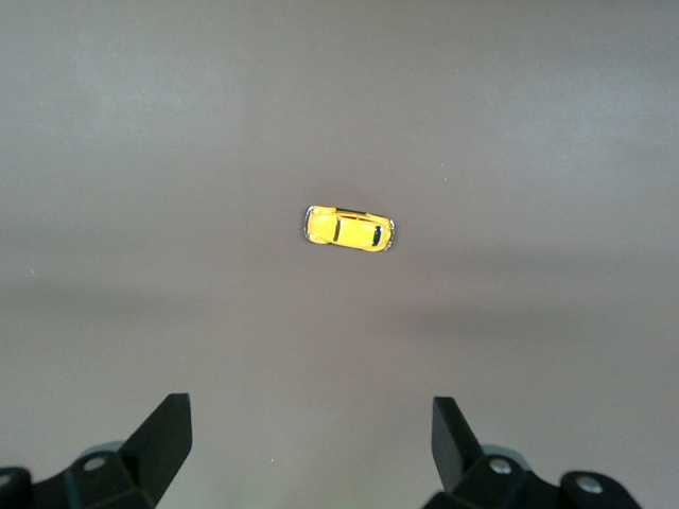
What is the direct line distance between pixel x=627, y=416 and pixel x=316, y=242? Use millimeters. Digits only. 527
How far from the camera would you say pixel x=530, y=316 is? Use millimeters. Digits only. 565
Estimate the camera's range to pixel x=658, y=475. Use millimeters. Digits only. 624
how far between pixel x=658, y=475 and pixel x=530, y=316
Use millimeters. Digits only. 341
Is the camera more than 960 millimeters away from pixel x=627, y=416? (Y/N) N
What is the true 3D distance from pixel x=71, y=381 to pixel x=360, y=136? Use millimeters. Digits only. 529
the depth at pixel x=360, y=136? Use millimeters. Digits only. 508
